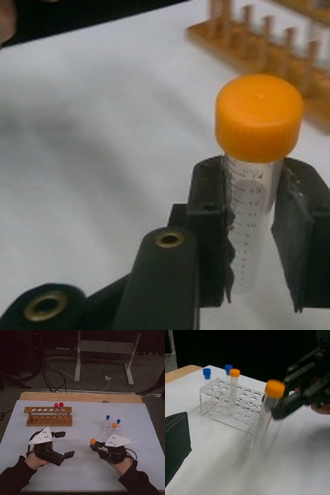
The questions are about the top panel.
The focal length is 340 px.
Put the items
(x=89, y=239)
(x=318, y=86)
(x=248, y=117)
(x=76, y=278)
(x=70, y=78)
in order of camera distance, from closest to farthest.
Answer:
(x=248, y=117) → (x=76, y=278) → (x=89, y=239) → (x=318, y=86) → (x=70, y=78)

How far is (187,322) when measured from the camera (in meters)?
0.051

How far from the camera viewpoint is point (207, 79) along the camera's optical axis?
38.4 cm

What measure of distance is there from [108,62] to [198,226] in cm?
38.4

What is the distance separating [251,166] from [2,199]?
0.864ft

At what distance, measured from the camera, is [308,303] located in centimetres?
7.8

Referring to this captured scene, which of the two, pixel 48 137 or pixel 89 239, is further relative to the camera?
pixel 48 137

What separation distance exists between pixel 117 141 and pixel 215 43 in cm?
18.0

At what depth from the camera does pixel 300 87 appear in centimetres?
31.6

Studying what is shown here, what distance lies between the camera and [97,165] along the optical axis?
0.308m

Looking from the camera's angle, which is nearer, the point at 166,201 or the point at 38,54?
the point at 166,201

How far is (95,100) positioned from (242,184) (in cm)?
31.5

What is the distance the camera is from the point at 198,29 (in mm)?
439

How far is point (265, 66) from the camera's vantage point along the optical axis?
356 mm

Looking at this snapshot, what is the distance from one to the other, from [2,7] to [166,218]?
0.164 meters

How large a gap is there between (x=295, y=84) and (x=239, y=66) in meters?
0.070

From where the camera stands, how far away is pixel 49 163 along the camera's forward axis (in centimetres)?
31.6

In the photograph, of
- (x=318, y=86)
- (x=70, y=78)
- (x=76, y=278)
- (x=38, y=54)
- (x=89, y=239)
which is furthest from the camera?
(x=38, y=54)

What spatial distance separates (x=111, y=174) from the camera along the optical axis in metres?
0.299

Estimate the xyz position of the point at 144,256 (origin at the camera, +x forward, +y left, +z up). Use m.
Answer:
(0.068, 0.004, -0.018)

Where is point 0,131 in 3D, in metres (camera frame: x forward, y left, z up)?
(0.353, 0.154, 0.032)

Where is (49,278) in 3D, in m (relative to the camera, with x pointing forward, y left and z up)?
(0.240, 0.075, -0.076)

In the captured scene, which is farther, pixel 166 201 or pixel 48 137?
pixel 48 137
